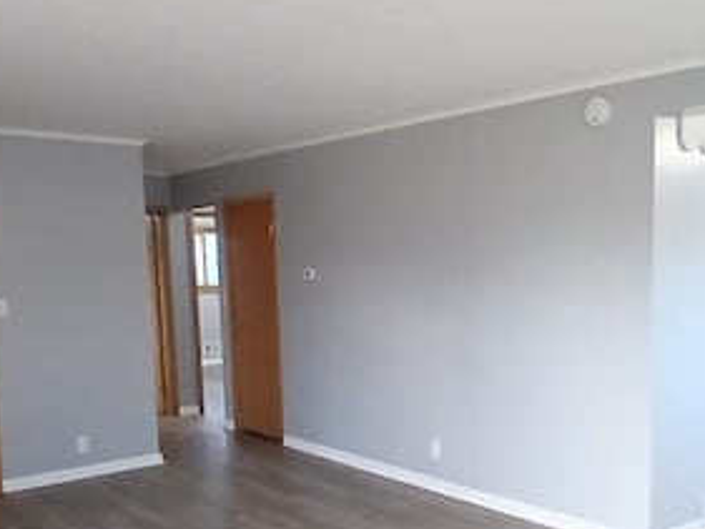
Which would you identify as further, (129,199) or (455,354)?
(129,199)

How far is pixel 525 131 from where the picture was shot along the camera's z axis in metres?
4.41

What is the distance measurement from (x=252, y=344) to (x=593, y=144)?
4.09 metres

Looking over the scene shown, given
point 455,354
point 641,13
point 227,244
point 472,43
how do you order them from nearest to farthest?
1. point 641,13
2. point 472,43
3. point 455,354
4. point 227,244

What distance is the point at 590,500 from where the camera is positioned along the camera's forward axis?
13.4 feet

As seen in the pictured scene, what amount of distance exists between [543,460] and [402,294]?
5.08ft

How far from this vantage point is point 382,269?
5.56 meters

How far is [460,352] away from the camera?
4930 mm

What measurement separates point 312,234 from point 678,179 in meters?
3.09

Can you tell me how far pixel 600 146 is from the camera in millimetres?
3996

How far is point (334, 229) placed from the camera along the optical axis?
6.01m

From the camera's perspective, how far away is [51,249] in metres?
6.01

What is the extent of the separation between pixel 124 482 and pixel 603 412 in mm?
3461

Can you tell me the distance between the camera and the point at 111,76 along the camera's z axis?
4.19 m

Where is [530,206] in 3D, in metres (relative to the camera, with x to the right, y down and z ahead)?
(1.00, -0.32, 4.40)

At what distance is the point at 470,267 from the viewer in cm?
482

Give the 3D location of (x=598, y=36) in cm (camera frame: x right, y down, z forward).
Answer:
(100, -92, 319)

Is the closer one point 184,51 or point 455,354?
point 184,51

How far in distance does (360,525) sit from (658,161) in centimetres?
261

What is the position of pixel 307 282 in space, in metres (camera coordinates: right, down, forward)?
(-0.30, 0.15, 6.37)

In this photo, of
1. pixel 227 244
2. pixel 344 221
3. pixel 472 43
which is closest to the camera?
pixel 472 43

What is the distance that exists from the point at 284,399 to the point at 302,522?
2.10 metres

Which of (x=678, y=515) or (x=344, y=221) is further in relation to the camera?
(x=344, y=221)
